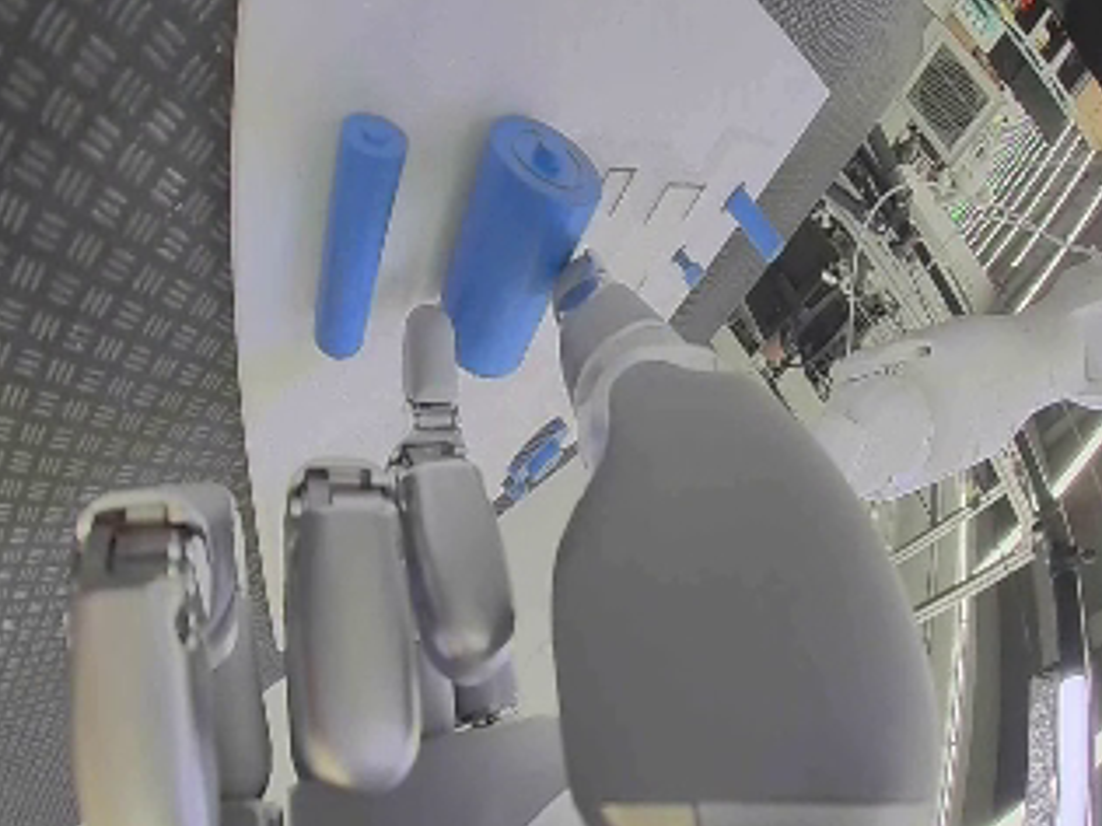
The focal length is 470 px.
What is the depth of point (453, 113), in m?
0.108
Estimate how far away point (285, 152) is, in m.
0.085
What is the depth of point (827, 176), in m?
0.494
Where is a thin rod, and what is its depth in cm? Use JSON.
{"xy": [358, 236], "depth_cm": 9.3}
